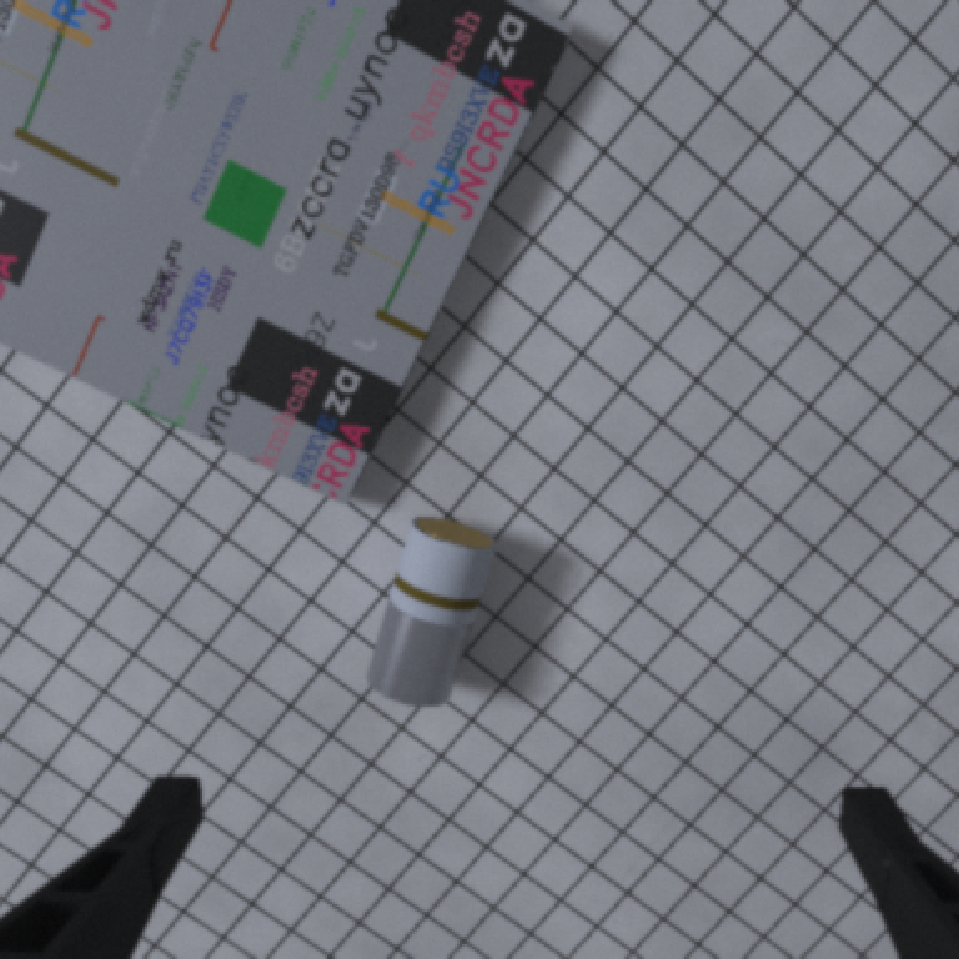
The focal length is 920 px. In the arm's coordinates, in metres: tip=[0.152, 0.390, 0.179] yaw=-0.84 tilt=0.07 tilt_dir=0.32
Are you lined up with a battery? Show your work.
Battery: pixel (430, 613)
Spot straight below the gripper: (515, 550)
Gap right in the image ≈ -0.024 m
Gap up in the image ≈ -0.012 m
Image right, in the arm's axes = (cos(yaw), sin(yaw)) = (cos(-0.84), sin(-0.84)) = (0.667, -0.745)
Image up, in the arm's axes = (-sin(yaw), cos(yaw)) = (0.745, 0.667)
Move = gap right · image right + gap up · image up = -0.024 · (0.667, -0.745) + (-0.012) · (0.745, 0.667) = (-0.025, 0.010) m
New position = tip + move = (0.152, 0.390) + (-0.025, 0.010) = (0.127, 0.400) m
Length of the move = √((-0.025)² + 0.010²) = 0.027 m
Lined up (within 0.02 m)? 0.027 ≥ 0.02, so no
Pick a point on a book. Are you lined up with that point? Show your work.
Book: pixel (216, 196)
Spot straight below the gripper: (515, 550)
Gap right in the image ≈ -0.083 m
Gap up in the image ≈ 0.102 m
Image right, in the arm's axes = (cos(yaw), sin(yaw)) = (cos(-0.84), sin(-0.84)) = (0.667, -0.745)
Image up, in the arm's axes = (-sin(yaw), cos(yaw)) = (0.745, 0.667)
Move = gap right · image right + gap up · image up = -0.083 · (0.667, -0.745) + 0.102 · (0.745, 0.667) = (0.021, 0.130) m
New position = tip + move = (0.152, 0.390) + (0.021, 0.130) = (0.173, 0.520) m
Length of the move = √(0.021² + 0.130²) = 0.132 m
Lined up (within 0.02 m)? 0.132 ≥ 0.02, so no
